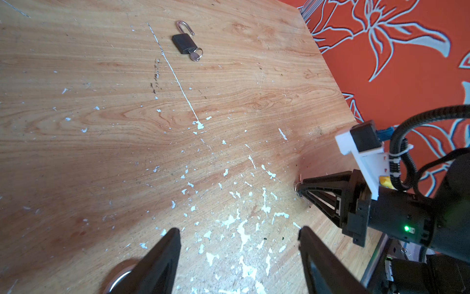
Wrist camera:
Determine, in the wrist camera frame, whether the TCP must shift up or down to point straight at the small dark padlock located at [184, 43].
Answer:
For pointing at the small dark padlock located at [184, 43], the required shift in the wrist image is up.
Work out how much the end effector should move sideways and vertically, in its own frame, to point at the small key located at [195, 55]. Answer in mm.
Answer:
The in-plane displacement from the gripper axis to the small key located at [195, 55] amounts to 71 mm left and 84 mm up.
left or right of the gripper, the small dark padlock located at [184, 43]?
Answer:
With respect to the fingers, the small dark padlock located at [184, 43] is located on the left.
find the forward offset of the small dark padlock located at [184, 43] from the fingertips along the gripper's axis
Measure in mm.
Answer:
Moving straight along its axis, the tool tip reaches the level of the small dark padlock located at [184, 43] after 252 mm.
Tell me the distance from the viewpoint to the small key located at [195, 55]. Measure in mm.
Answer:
The range from the camera to the small key located at [195, 55] is 283 mm.
